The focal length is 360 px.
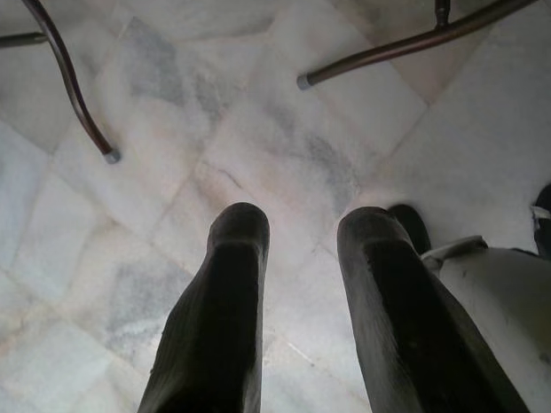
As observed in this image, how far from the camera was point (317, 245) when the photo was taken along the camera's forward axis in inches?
22.99

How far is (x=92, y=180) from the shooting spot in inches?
25.10

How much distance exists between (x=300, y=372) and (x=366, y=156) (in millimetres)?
367

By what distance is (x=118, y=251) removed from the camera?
0.642 metres

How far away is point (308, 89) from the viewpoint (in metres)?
0.562

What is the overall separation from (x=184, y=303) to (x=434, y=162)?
541 mm

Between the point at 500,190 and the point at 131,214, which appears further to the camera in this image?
the point at 131,214

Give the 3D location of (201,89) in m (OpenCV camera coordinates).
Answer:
(-0.119, -0.189, 0.591)

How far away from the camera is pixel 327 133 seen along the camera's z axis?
1.853ft

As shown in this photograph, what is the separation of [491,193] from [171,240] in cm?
50.6

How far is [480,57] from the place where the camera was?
0.496 metres

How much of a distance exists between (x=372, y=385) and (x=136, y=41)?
0.658m

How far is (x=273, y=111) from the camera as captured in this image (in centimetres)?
57.6

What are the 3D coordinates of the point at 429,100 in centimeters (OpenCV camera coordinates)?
(22.5, -15.5, 52.7)

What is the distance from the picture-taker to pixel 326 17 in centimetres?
54.3

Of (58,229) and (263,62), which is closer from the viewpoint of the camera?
(263,62)

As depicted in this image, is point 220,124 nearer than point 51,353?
Yes

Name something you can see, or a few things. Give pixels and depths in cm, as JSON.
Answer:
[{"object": "floor", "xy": [256, 126], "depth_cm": 58.3}]
